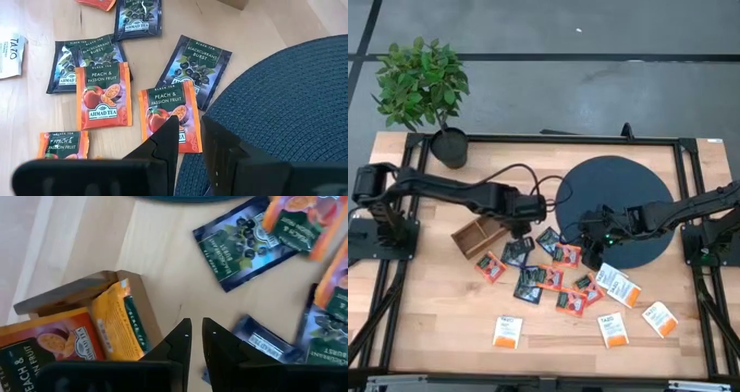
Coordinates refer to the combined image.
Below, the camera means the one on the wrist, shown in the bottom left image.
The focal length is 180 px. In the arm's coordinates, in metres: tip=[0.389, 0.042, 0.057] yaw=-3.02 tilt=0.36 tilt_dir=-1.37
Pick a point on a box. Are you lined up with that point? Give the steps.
Box: pixel (135, 299)
Spot straight below the gripper: (188, 316)
Gap right in the image ≈ -0.042 m
Gap up in the image ≈ 0.018 m
Image right, in the arm's axes = (cos(yaw), sin(yaw)) = (cos(-3.02), sin(-3.02)) = (-0.993, -0.121)
Image up, in the arm's axes = (-sin(yaw), cos(yaw)) = (0.121, -0.993)
Move = gap right × image right + gap up × image up = -0.042 × (-0.993, -0.121) + 0.018 × (0.121, -0.993) = (0.044, -0.013) m
New position = tip + move = (0.389, 0.042) + (0.044, -0.013) = (0.433, 0.029) m
Distance to move = √(0.044² + (-0.013)²) = 0.046 m
Lined up (within 0.02 m)? 0.046 ≥ 0.02, so no
